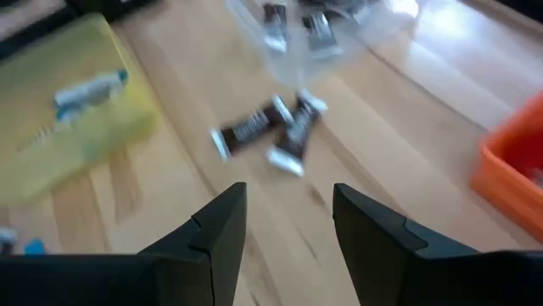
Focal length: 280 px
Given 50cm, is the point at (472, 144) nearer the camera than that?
yep
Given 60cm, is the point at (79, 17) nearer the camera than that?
yep
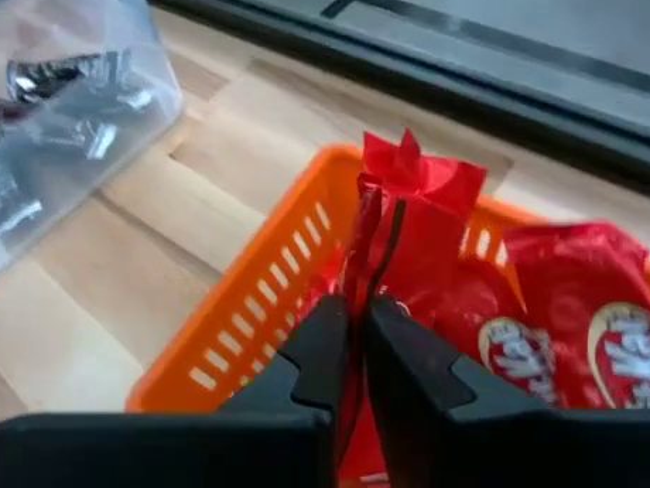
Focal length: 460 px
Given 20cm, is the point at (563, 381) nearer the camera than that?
yep
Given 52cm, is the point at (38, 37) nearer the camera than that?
yep
